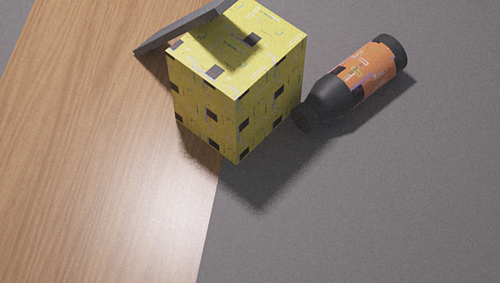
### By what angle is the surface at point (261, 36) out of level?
Roughly 0°.

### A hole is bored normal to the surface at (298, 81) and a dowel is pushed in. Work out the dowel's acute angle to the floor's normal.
Roughly 90°.

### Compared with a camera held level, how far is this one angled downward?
Roughly 57°.

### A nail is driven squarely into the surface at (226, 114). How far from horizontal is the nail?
Roughly 0°.

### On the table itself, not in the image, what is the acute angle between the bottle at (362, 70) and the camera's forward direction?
Roughly 48°.

